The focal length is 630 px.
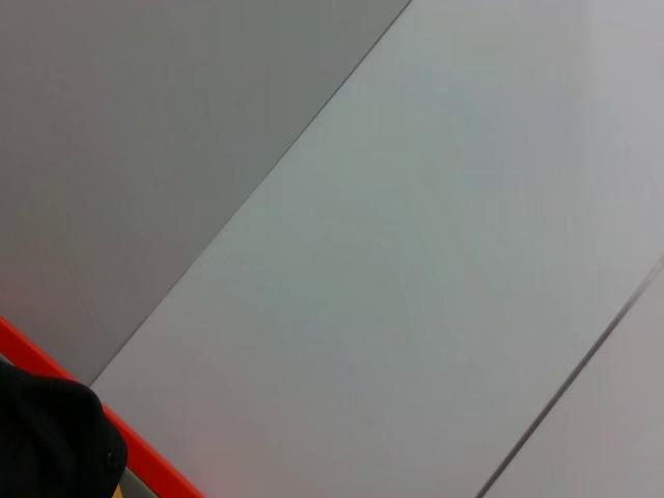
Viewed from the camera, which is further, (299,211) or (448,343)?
(299,211)

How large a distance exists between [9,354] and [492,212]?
1.461 ft

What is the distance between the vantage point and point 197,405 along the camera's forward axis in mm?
585

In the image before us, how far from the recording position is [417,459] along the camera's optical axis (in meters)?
0.484

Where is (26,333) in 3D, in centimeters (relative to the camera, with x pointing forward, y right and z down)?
(58.2, -28.7, 7.6)

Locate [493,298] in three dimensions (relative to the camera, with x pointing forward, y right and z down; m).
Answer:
(0.508, 0.124, 0.038)

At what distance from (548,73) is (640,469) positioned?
0.337 meters

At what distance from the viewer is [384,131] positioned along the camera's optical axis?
614mm

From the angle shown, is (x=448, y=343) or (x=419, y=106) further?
(x=419, y=106)

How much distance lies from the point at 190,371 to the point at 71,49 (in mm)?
300

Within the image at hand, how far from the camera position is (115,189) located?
1.872 feet

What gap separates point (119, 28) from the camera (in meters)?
0.518

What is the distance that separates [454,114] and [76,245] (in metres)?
0.367

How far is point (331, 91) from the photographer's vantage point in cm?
65.2

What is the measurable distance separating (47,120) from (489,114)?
378 mm

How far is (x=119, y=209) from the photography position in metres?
0.580

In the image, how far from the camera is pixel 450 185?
0.562m

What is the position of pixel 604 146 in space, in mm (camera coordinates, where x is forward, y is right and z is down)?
(520, 218, -85)

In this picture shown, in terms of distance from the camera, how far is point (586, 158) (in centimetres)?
52.2

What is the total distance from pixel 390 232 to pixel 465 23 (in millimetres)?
227

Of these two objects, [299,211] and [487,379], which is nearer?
[487,379]
